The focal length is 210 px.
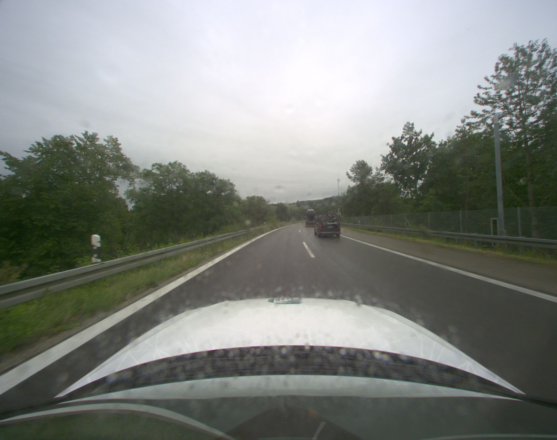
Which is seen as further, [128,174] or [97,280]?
[128,174]

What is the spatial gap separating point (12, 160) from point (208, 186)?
24798 millimetres

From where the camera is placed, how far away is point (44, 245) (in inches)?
513

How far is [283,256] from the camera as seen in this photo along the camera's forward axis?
8.39 metres

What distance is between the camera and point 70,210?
14.2 m

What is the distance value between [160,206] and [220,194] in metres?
10.5

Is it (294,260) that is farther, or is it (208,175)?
(208,175)

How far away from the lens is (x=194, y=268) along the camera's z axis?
21.9 feet

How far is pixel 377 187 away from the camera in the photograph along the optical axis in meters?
36.5

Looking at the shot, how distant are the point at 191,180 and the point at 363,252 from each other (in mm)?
33145

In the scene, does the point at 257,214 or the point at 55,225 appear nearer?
the point at 55,225

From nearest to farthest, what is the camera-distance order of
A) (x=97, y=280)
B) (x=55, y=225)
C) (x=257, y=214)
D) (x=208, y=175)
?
(x=97, y=280) → (x=55, y=225) → (x=208, y=175) → (x=257, y=214)

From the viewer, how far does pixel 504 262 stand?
7108mm

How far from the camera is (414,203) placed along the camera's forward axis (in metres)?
22.6

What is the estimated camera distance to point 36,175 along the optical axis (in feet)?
42.9

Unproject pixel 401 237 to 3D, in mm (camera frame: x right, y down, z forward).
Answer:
(9103, 1382, 15916)

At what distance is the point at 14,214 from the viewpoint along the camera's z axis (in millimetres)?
12916

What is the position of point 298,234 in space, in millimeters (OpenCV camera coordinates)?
(1630, 1538, 20704)

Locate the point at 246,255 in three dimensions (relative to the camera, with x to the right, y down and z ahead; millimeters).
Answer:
(-1484, 1510, 8568)

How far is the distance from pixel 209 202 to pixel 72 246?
30315mm

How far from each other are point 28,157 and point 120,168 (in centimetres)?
539

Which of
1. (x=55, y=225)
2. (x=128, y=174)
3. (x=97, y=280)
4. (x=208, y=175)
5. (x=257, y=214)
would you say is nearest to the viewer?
(x=97, y=280)

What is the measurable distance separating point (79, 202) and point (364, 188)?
119 ft
